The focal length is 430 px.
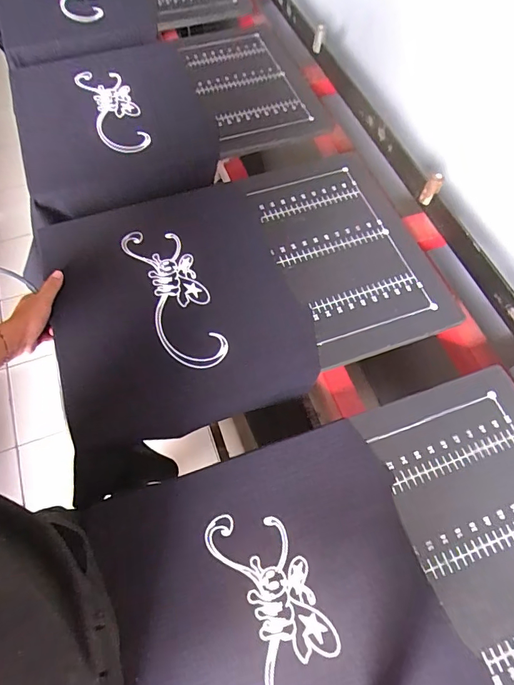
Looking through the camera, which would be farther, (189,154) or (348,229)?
(189,154)

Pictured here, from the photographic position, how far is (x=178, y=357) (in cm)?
63.4

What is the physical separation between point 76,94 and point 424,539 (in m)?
1.12

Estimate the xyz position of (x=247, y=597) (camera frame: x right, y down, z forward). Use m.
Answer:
(-0.011, 0.289, 0.488)

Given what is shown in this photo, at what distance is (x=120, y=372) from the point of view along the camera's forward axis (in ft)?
2.06

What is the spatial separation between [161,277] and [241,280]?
131 millimetres

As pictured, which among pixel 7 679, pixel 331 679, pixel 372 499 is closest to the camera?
pixel 7 679

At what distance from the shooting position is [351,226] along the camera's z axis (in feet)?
2.46

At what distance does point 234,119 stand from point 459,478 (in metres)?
0.79

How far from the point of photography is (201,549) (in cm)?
51.3

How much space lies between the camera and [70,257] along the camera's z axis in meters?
0.74

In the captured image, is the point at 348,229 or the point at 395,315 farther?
the point at 348,229

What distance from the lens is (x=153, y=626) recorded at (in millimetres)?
481

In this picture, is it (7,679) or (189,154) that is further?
(189,154)

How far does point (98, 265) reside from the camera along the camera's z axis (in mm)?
724

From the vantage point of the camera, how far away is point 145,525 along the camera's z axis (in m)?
0.52

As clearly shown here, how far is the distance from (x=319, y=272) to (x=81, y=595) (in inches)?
21.31

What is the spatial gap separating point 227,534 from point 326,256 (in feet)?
1.50

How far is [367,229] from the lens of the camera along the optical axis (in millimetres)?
749

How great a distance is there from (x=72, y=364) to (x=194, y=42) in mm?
878

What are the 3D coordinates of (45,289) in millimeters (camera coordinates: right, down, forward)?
(-326, -82, 666)

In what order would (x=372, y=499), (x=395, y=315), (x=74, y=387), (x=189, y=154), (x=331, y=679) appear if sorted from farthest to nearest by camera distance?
(x=189, y=154), (x=395, y=315), (x=74, y=387), (x=372, y=499), (x=331, y=679)

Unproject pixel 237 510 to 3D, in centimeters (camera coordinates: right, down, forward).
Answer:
(-2.3, 20.6, 52.8)
